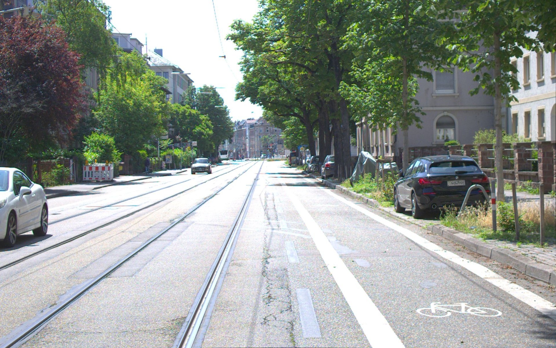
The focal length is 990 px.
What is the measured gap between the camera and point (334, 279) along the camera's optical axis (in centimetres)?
1146

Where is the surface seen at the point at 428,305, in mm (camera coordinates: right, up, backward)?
(1469, -1289, -9544)

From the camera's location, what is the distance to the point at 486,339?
7.82 m

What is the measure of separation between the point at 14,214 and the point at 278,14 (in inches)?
1655

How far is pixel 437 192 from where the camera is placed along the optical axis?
22.6 metres

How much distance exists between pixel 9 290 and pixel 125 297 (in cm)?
157

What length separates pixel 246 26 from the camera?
55.0 metres

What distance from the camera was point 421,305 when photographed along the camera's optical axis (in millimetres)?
9516

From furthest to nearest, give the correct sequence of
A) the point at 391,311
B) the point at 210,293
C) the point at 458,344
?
the point at 210,293 → the point at 391,311 → the point at 458,344

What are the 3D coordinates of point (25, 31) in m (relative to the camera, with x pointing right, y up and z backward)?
(-11.62, 6.39, -46.08)

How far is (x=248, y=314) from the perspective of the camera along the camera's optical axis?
9.01m

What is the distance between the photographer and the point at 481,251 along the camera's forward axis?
1490 centimetres

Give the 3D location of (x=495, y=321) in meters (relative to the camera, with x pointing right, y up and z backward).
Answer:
(1.91, -1.31, -8.67)

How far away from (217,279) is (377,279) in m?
1.93

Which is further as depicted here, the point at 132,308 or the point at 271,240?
the point at 271,240

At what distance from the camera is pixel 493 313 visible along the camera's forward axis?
9071mm

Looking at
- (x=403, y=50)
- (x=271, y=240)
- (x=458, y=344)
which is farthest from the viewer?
(x=403, y=50)

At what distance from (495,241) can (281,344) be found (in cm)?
806

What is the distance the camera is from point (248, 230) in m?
18.7

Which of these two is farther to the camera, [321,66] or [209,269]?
[321,66]

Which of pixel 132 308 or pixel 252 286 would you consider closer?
pixel 132 308

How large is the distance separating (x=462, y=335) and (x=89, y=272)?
19.4ft

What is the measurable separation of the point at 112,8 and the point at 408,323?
6032 cm
